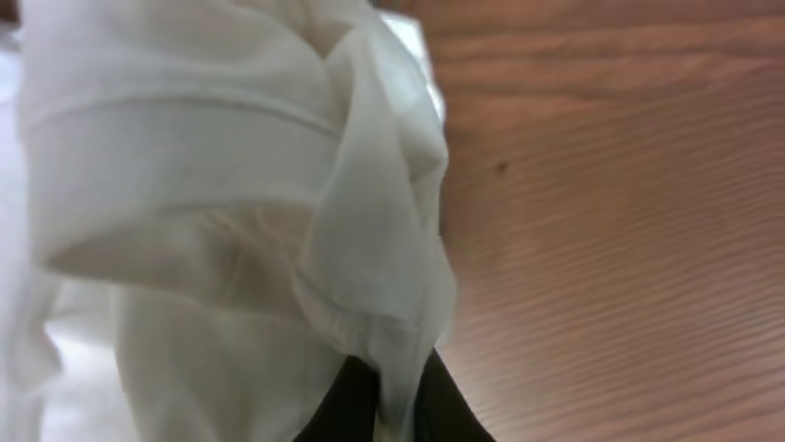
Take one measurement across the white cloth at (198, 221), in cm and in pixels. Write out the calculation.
Physical size ≈ 15.9 cm
Edges: (31, 221), (438, 221)
Size in the image = 438 − 31 = 407 px
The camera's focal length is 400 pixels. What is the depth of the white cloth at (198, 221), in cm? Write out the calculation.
Depth = focal length × physical size / size in the image = 400 × 15.9 / 407 = 15.6 cm
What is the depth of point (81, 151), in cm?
15.3
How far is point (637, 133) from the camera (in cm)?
19.4
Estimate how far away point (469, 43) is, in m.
0.181
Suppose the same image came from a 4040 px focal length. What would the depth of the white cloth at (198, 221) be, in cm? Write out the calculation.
Depth = focal length × physical size / size in the image = 4040 × 15.9 / 407 = 157.8 cm
